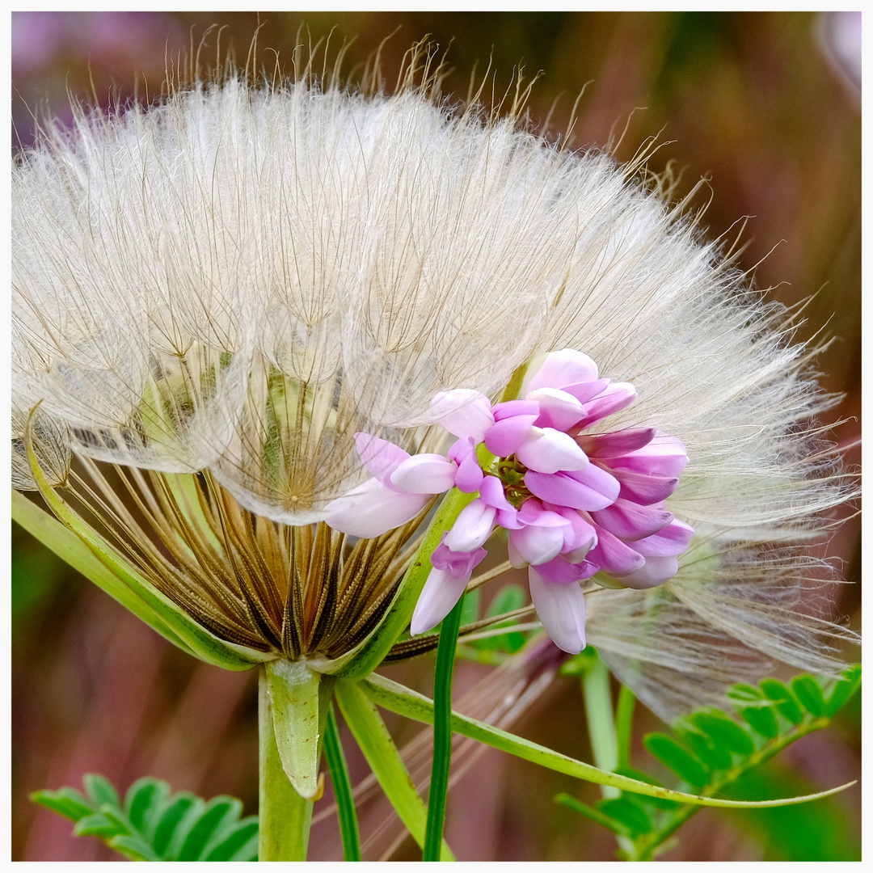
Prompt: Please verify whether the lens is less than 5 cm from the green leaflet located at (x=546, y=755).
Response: No.

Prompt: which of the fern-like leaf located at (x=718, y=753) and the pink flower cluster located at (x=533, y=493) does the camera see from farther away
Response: fern-like leaf

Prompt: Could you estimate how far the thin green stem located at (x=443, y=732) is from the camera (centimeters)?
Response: 12.0

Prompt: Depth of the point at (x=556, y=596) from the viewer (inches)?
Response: 4.6

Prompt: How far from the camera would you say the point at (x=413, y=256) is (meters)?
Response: 0.124

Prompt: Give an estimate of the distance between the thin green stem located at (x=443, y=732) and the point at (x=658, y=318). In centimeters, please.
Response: 4.5

